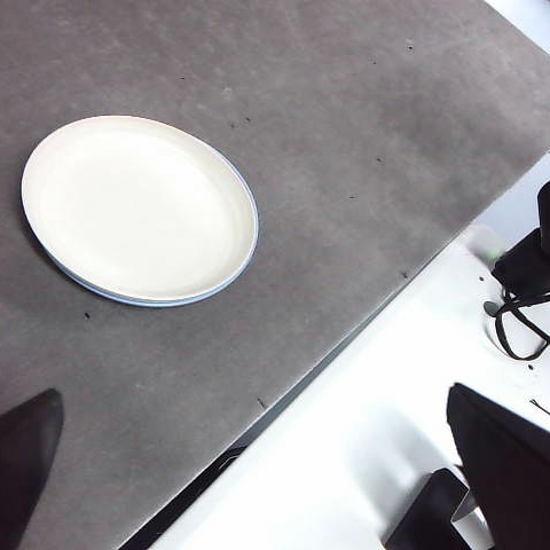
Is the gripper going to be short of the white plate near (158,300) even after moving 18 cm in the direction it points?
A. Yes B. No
A. Yes
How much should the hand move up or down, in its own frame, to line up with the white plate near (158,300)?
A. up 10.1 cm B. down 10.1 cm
B. down 10.1 cm
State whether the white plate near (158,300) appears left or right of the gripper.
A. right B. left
B. left
